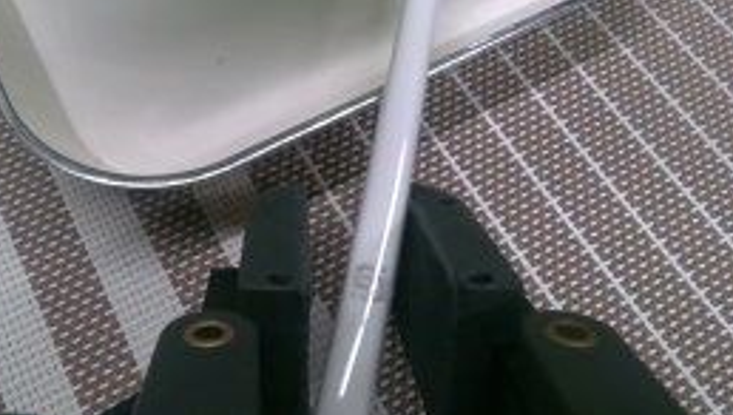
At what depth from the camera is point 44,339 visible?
103 mm

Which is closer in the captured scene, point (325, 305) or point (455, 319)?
point (455, 319)

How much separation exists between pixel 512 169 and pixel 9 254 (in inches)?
3.92

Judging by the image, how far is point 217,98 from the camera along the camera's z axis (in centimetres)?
12.3

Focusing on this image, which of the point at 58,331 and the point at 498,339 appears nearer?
the point at 498,339

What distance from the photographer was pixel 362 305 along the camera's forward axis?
3.30 inches

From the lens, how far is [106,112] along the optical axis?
0.118 meters

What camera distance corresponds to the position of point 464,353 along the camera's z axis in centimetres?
7.6

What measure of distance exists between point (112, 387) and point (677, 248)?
11.0 centimetres

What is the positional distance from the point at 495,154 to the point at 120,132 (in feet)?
0.249

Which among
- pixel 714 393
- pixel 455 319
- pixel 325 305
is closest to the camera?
pixel 455 319

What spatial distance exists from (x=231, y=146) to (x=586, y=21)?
8.7cm

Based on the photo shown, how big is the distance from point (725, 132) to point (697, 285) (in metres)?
0.037

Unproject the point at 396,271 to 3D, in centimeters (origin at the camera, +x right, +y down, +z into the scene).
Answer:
(0.4, 0.9, 8.8)

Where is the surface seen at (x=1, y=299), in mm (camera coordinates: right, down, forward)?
(-66, 17, 104)

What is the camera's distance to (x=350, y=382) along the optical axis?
3.10 inches

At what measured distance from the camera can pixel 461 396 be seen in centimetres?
7.7

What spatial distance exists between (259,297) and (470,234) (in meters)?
0.030

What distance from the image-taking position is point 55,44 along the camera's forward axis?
0.123 meters

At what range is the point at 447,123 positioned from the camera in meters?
0.132

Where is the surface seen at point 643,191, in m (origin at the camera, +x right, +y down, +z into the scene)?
(0.055, -0.003, 0.132)

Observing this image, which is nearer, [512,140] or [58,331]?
[58,331]

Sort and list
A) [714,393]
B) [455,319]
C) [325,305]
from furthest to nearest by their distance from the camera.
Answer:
[714,393] → [325,305] → [455,319]
